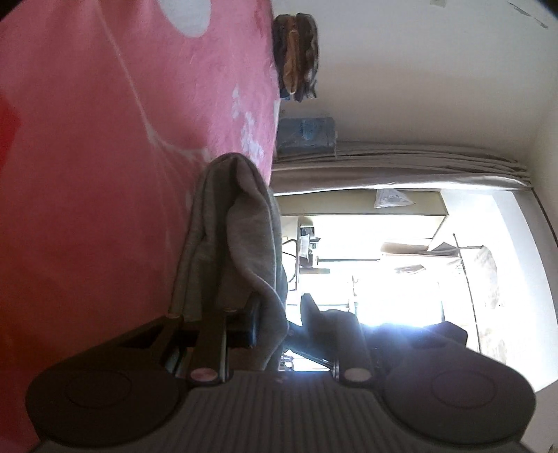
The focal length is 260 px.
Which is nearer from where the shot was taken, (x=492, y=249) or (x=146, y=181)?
(x=146, y=181)

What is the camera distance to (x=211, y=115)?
0.211 metres

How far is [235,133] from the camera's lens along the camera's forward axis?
0.284m

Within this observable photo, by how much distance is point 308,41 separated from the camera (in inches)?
20.64

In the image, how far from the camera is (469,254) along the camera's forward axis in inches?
92.37

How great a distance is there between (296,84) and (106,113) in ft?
2.253

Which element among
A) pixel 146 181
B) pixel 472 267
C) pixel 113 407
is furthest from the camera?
pixel 472 267

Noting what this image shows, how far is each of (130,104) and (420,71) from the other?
1.811 metres

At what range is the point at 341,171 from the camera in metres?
1.623

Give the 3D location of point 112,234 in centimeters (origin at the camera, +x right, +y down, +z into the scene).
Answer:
(-7.7, -0.4, 10.1)

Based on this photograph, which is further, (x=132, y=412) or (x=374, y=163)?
(x=374, y=163)

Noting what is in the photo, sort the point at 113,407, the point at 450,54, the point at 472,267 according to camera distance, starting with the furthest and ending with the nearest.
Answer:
1. the point at 472,267
2. the point at 450,54
3. the point at 113,407

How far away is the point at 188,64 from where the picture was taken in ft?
0.511

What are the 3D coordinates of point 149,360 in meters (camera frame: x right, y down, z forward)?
(-0.037, 0.033, 0.062)

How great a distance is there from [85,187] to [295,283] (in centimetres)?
174.5

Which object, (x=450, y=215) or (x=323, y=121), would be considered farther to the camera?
(x=450, y=215)

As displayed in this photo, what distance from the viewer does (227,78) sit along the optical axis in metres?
0.243

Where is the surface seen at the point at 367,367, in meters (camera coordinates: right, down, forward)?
(0.024, 0.034, 0.063)

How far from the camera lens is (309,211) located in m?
1.944

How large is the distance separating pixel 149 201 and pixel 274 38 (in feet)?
2.210

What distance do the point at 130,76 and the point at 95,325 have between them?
0.404ft

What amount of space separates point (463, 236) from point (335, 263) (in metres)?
1.474

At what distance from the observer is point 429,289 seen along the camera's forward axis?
2864mm
